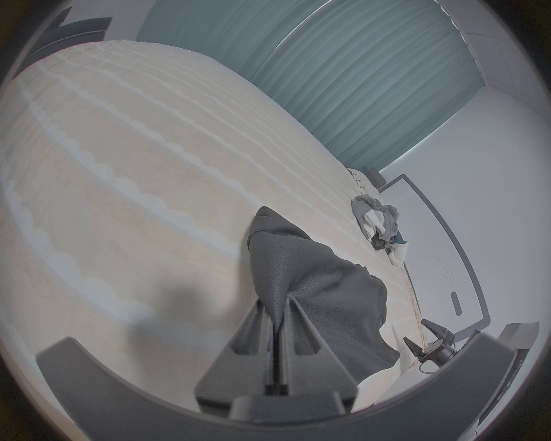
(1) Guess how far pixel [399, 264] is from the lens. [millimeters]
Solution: 607 mm
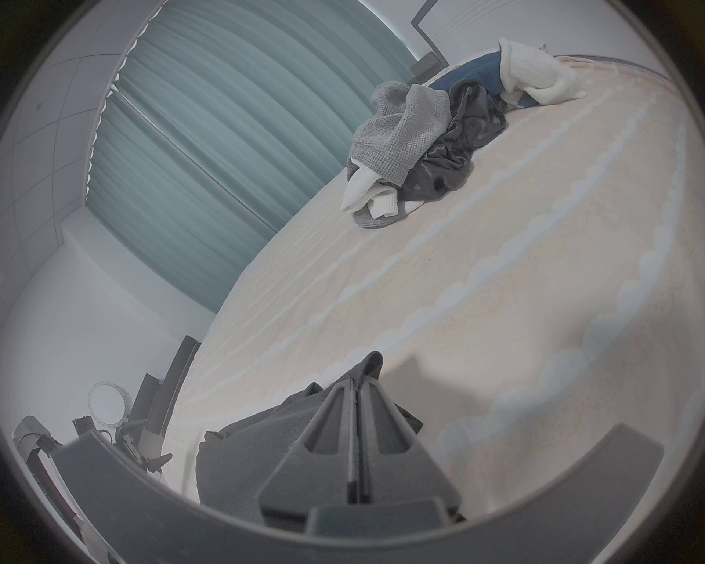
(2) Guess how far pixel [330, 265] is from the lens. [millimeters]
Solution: 284 mm
